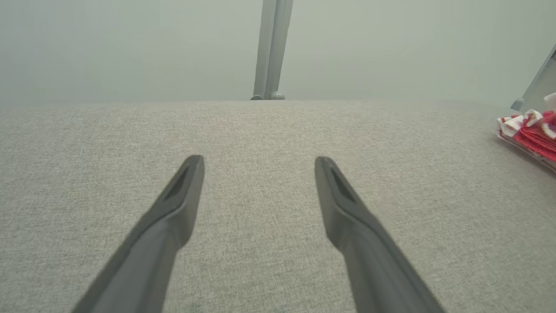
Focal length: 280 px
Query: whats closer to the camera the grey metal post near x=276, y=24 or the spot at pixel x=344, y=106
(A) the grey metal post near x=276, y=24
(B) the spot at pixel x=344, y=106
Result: B
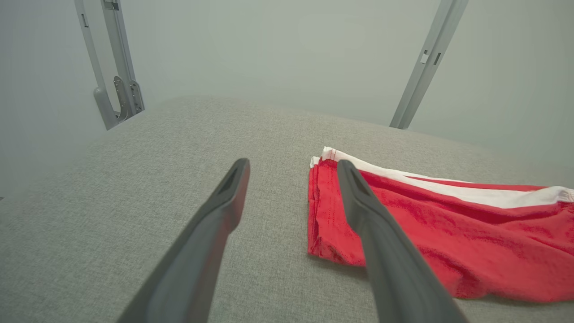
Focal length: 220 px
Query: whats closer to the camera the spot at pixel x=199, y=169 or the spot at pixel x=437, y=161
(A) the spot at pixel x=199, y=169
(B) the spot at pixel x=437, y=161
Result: A
